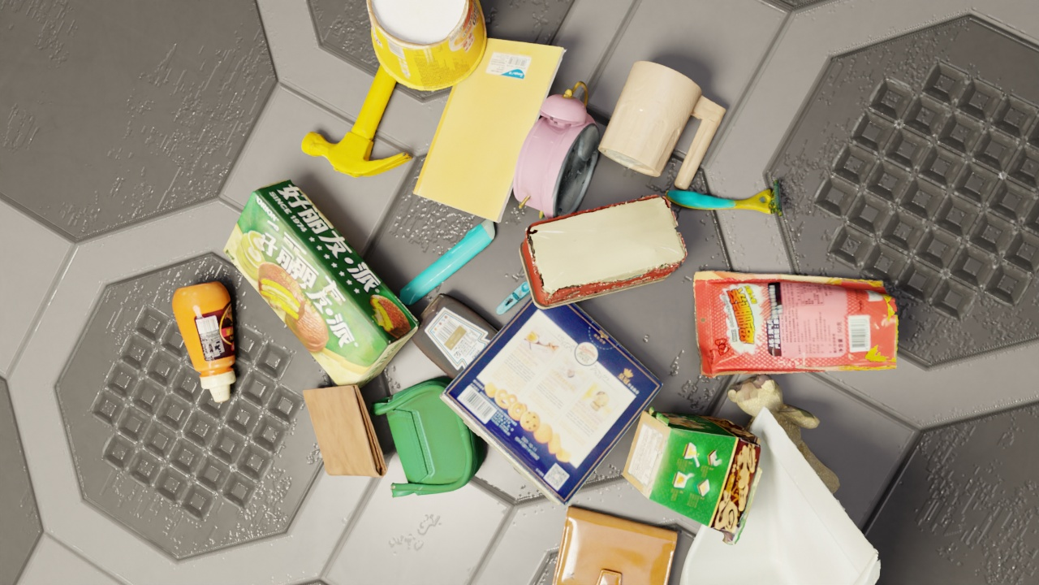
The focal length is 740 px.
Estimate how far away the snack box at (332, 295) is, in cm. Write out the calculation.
Edges: (245, 204), (387, 364)
Actual span across the view ~ 25.2 cm
Apparent span = sqrt((387 - 245)**2 + (364 - 204)**2) = 214 px
Depth = focal length * actual span / apparent span = 740 * 25.2 / 214 = 87.1 cm
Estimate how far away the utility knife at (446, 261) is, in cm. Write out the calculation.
Edges: (403, 303), (494, 224)
Actual span across the view ~ 14.7 cm
Apparent span = sqrt((494 - 403)**2 + (303 - 224)**2) = 121 px
Depth = focal length * actual span / apparent span = 740 * 14.7 / 121 = 89.9 cm
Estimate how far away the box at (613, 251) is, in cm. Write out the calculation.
Edges: (524, 271), (680, 232)
Actual span across the view ~ 17.7 cm
Apparent span = sqrt((680 - 524)**2 + (271 - 232)**2) = 161 px
Depth = focal length * actual span / apparent span = 740 * 17.7 / 161 = 81.4 cm
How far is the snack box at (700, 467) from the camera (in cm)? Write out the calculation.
Edges: (629, 451), (754, 490)
Actual span across the view ~ 14.1 cm
Apparent span = sqrt((754 - 629)**2 + (490 - 451)**2) = 131 px
Depth = focal length * actual span / apparent span = 740 * 14.1 / 131 = 79.6 cm
